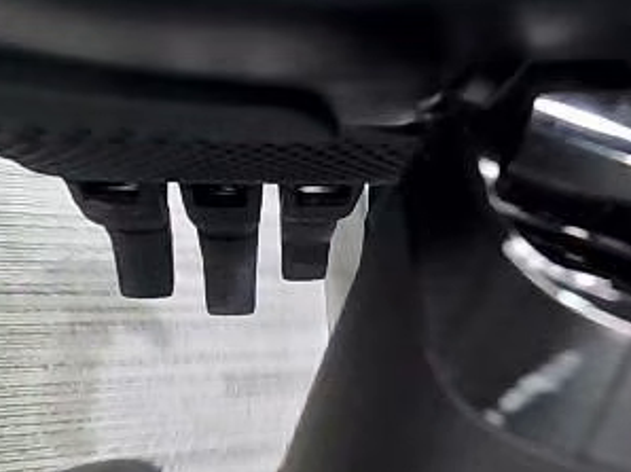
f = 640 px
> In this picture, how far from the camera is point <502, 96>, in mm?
72 millimeters.
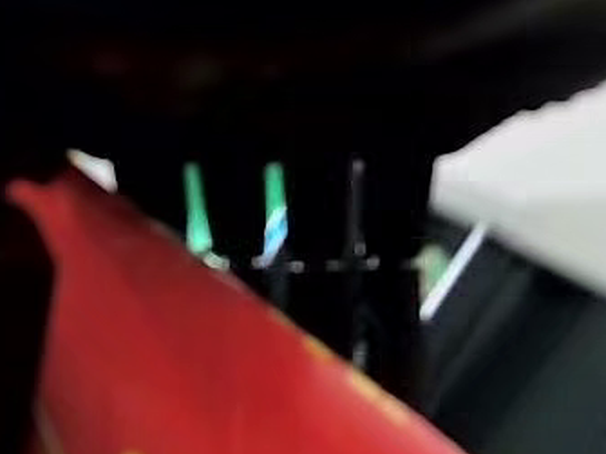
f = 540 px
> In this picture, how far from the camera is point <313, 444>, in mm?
73 millimeters.
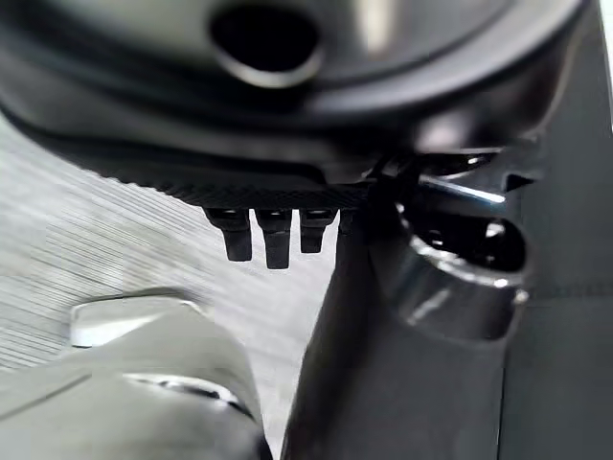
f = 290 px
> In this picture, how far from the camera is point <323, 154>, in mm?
60 millimeters.
